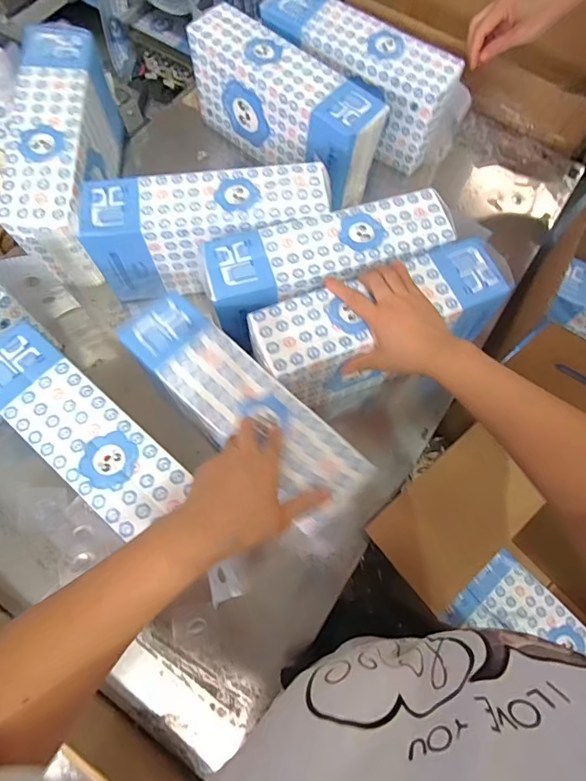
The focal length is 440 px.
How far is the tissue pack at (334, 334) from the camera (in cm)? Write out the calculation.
Endpoints: (261, 365), (504, 274)
Actual size ≈ 34.7 cm
Apparent size = √((504 − 261)² + (365 − 274)²) = 259 px
Distance = focal length × actual size / apparent size = 440 × 34.7 / 259 = 58.9 cm
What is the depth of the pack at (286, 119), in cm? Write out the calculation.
Endpoints: (186, 34), (374, 155)
Actual size ≈ 36.4 cm
Apparent size = √((374 − 186)² + (155 − 34)²) = 224 px
Distance = focal length × actual size / apparent size = 440 × 36.4 / 224 = 71.5 cm
